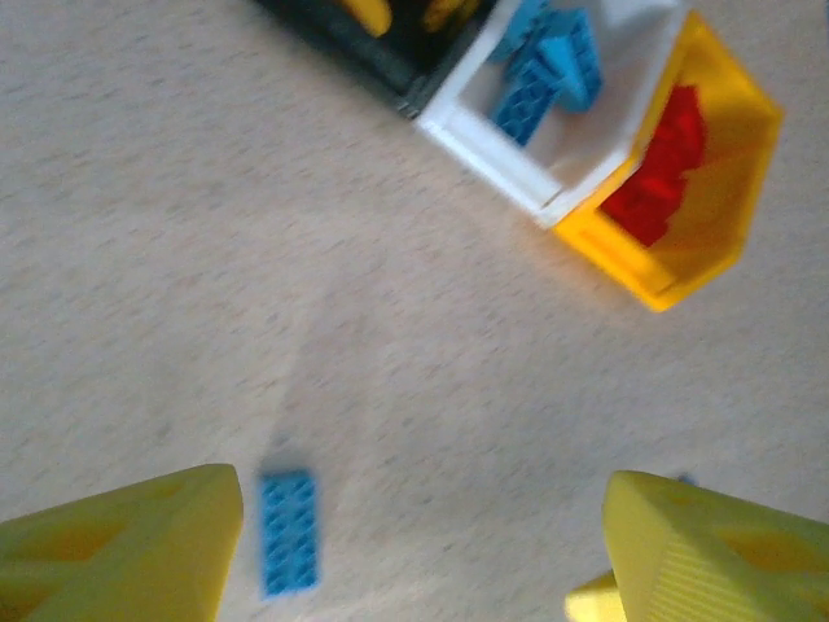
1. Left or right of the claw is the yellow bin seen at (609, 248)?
Should be right.
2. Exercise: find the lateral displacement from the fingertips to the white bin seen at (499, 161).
Something like 0.049 m right.
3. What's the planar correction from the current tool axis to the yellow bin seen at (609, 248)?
It's 0.135 m right and 0.053 m down in the gripper's frame.
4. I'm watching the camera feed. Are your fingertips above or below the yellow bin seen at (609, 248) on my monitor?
The fingertips appear below the yellow bin seen at (609, 248) in the frame.
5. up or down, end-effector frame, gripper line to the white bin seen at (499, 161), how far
Should be 0.010 m up.
